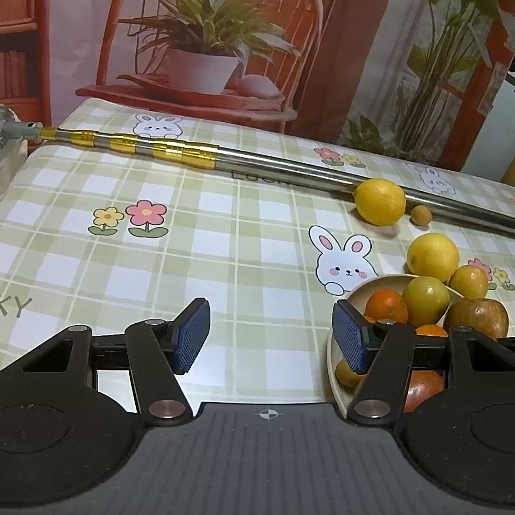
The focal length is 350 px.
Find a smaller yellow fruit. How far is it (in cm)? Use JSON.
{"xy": [419, 214], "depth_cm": 41.9}
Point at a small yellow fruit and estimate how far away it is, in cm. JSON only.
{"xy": [468, 280], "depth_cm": 31.5}
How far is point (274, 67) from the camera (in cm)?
63.5
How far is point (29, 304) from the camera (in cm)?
22.1
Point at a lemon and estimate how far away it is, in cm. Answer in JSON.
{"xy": [380, 200], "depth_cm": 37.8}
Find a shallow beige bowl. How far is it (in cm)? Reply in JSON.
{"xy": [388, 282], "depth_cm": 30.3}
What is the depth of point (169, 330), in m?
0.099
